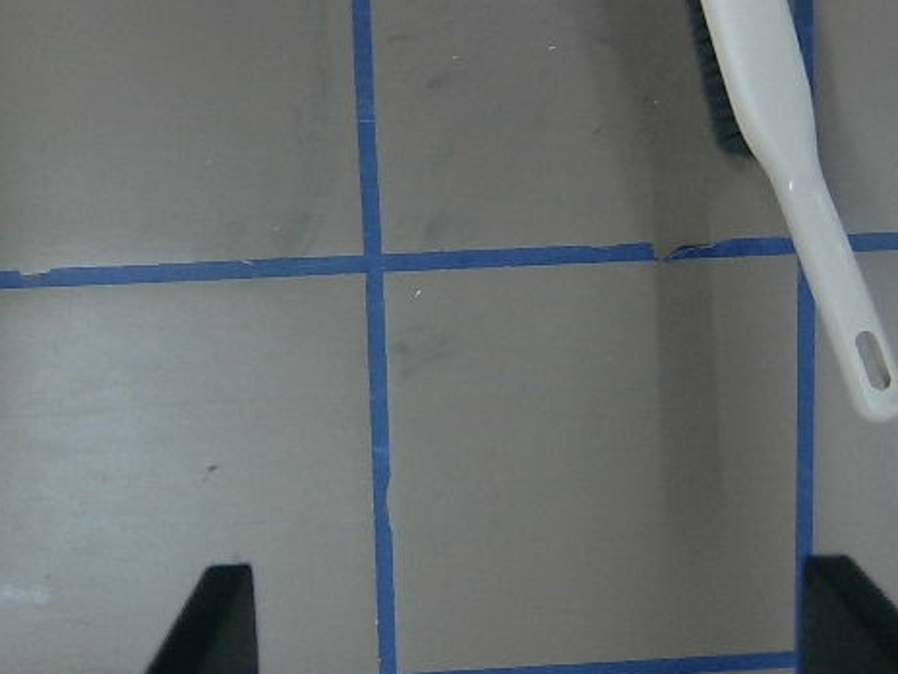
**Question:** Robot, how far are your fingertips from the brush handle at pixel <842, 295>?
**Answer:** about 12.2 inches

